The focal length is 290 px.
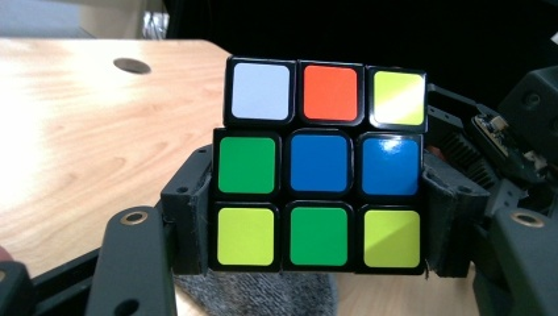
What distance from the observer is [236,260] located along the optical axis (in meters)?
0.078

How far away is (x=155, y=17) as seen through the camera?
1.763 metres

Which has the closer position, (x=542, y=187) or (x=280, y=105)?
(x=280, y=105)

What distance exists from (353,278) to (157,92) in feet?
1.060

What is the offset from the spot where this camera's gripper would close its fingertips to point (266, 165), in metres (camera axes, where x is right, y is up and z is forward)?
(-0.013, 0.000, -0.033)

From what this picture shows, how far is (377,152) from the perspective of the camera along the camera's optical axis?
7.8 cm

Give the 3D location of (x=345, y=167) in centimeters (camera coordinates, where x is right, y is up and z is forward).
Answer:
(1.8, -0.3, 7.8)

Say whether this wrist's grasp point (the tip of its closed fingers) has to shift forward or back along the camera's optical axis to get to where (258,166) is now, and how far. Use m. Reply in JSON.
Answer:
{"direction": "back", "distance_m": 0.032}

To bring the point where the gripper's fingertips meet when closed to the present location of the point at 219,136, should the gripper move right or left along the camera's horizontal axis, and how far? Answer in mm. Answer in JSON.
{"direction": "left", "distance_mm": 27}

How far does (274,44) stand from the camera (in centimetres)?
128.6

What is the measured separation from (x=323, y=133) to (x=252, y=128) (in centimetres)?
2.0

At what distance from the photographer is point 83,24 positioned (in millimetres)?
1811

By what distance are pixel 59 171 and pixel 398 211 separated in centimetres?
25.4

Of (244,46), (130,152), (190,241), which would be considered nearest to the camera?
(190,241)

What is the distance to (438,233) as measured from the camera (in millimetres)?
71

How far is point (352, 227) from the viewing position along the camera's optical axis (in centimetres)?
7.6

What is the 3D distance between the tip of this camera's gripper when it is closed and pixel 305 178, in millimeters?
33

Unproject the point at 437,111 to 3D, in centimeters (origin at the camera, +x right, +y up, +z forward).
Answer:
(9.5, 2.8, 17.0)

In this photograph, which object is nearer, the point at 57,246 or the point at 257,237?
the point at 257,237

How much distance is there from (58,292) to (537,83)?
220 millimetres

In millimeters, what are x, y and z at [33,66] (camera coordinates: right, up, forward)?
(-277, 103, 320)

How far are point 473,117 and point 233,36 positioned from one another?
136.3cm

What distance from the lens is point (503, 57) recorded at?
0.852 metres

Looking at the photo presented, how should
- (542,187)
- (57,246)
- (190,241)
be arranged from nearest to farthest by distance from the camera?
1. (190,241)
2. (542,187)
3. (57,246)

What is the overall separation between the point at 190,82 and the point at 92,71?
12.7cm

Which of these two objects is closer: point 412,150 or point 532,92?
point 412,150

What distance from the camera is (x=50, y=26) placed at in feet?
5.576
